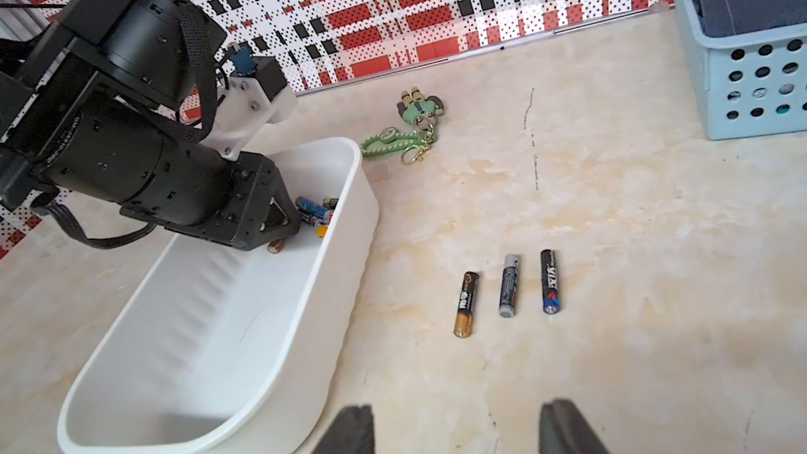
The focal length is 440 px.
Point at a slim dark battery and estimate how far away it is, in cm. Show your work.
Location: (545, 256)
Opposite edges: (547, 249), (551, 314)
Span in pixels = √((551 − 547)² + (314 − 249)²) = 65 px
Real span ≈ 4.3 cm
Depth = focal length × real span / span in pixels = 440 × 4.3 / 65 = 29.1 cm
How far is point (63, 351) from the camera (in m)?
0.421
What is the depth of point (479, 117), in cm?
46.2
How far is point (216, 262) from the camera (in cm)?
38.2
